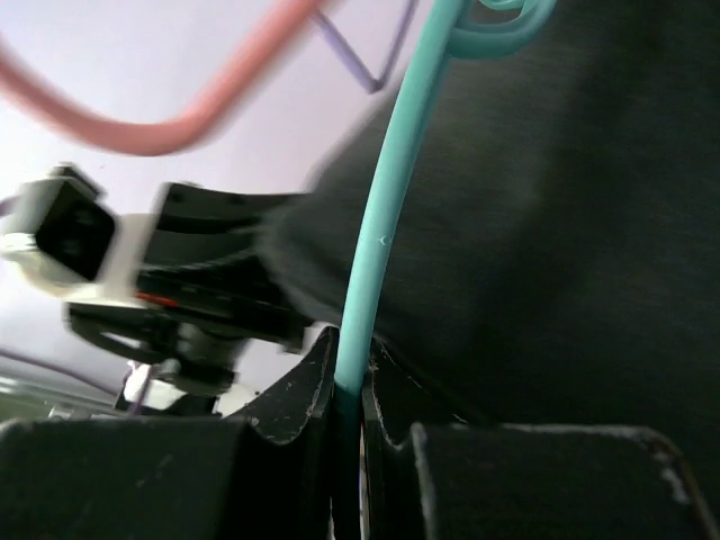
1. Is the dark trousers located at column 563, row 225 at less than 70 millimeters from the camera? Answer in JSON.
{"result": false}
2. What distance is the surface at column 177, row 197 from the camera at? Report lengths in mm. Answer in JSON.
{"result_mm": 231}
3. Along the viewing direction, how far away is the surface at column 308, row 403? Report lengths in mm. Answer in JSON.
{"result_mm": 83}
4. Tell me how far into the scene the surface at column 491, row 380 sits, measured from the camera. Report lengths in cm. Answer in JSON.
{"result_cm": 14.4}
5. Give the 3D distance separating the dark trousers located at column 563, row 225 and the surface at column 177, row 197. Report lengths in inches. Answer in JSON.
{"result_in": 7.3}
